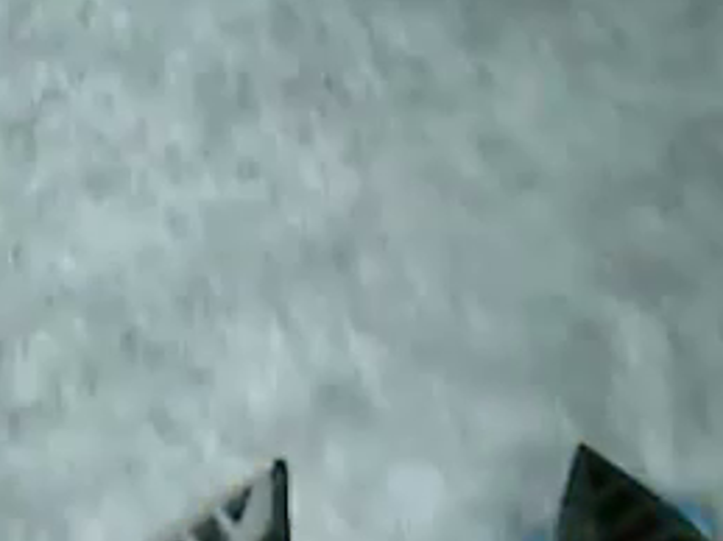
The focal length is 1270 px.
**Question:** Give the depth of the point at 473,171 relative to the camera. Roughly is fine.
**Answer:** ~187 millimeters

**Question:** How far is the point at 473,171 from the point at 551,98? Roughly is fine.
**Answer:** ~15 millimeters

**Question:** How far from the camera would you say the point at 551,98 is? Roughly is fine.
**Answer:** ~184 millimeters

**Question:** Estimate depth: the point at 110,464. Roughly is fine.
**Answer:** ~202 millimeters

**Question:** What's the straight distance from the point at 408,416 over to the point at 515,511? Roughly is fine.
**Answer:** ~24 millimeters

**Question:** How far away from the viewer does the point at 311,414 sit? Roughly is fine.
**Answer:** ~198 millimeters

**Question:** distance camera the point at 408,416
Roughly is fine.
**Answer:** ~198 millimeters

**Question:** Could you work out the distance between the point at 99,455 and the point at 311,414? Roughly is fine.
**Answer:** ~34 millimeters

